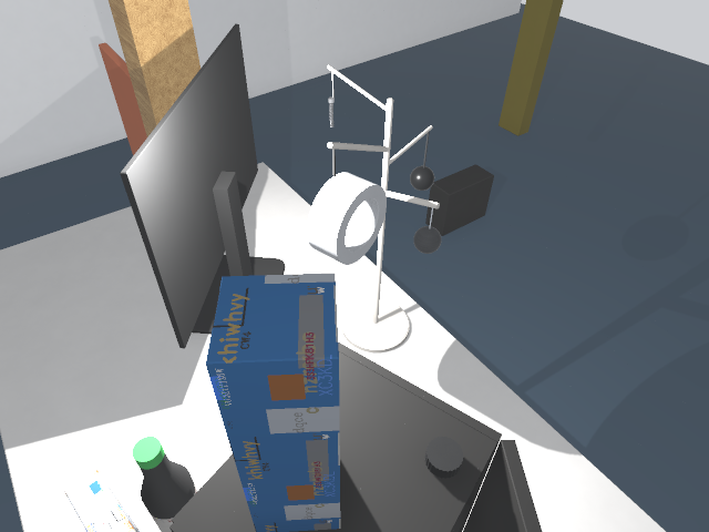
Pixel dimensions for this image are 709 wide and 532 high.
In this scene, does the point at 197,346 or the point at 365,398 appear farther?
the point at 197,346

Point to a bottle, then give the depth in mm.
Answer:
(162,482), 593 mm

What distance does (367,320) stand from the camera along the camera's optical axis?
99.6 cm

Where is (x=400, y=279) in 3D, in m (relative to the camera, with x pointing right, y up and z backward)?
(0.193, -0.058, -2.147)

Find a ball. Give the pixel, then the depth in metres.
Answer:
(422, 178), 0.873 metres

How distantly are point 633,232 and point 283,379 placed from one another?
2.52 m

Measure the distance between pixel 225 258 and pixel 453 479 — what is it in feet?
2.58

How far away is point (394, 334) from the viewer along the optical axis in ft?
3.19

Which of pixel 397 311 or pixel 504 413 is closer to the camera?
pixel 504 413

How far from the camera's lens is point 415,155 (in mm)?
2886

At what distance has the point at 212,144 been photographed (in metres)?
0.84

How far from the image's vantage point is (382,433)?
19.68 inches

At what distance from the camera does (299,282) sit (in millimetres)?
316

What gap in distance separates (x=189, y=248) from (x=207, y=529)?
1.443 feet

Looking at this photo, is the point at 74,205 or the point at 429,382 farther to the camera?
the point at 74,205

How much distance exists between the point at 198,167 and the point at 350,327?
405 millimetres

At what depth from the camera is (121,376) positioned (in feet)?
2.99

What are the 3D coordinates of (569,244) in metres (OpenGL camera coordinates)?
(0.981, 0.098, -2.335)

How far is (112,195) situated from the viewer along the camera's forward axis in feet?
8.40
